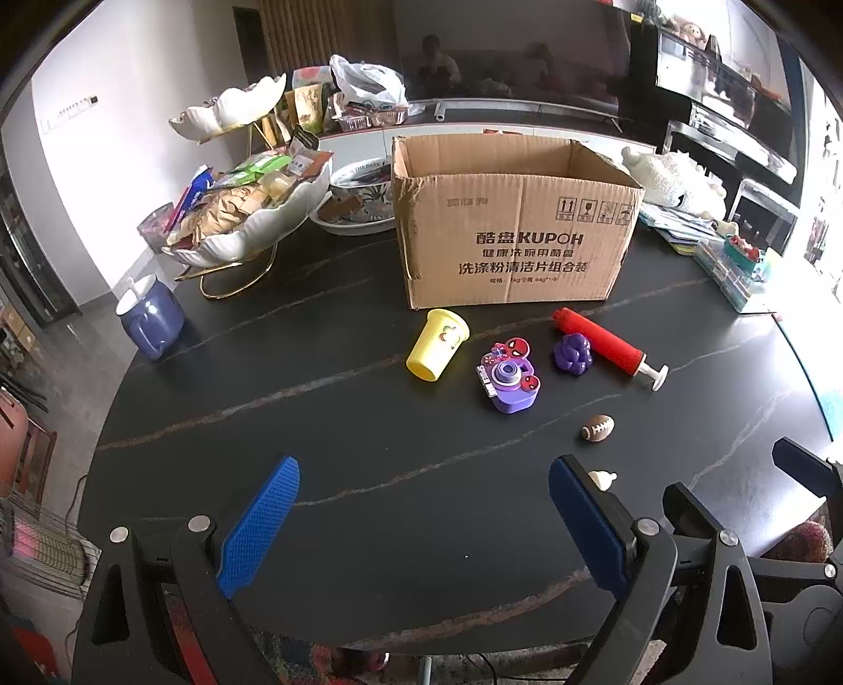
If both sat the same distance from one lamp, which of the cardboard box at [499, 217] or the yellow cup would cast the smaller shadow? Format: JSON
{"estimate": "the yellow cup"}
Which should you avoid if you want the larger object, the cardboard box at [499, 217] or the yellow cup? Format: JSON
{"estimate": "the yellow cup"}
